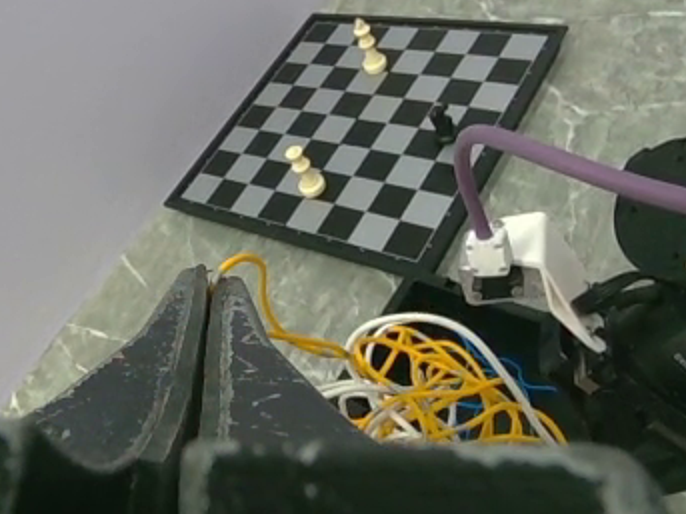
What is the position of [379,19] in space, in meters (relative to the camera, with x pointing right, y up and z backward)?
(0.041, 0.274, -0.893)

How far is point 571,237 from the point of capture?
0.656m

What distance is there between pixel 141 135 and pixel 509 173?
374mm

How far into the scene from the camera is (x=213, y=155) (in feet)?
2.759

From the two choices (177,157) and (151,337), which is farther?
(177,157)

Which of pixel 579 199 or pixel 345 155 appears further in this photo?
pixel 345 155

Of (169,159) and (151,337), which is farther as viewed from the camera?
(169,159)

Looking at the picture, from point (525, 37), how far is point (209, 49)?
33.4cm

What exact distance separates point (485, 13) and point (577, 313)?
558 mm

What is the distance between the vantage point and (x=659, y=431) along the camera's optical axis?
0.400 m

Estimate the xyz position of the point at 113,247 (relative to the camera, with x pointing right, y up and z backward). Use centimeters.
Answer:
(-24.5, 1.0, -81.4)

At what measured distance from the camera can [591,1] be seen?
2.690ft

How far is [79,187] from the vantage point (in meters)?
0.758

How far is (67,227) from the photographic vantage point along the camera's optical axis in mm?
761

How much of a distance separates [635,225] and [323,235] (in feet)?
1.358

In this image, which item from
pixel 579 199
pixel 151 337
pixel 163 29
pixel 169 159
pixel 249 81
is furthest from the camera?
pixel 249 81

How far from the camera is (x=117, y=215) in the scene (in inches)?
31.70

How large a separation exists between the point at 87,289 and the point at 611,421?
557 millimetres

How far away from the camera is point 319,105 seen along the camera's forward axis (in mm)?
833

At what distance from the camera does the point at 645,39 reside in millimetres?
763

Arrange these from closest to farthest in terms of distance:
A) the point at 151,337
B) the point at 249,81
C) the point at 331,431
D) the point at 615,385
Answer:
the point at 331,431 < the point at 151,337 < the point at 615,385 < the point at 249,81

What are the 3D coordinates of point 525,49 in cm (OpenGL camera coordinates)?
(17.6, 20.4, -77.8)

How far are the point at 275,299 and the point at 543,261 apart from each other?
36.8 cm
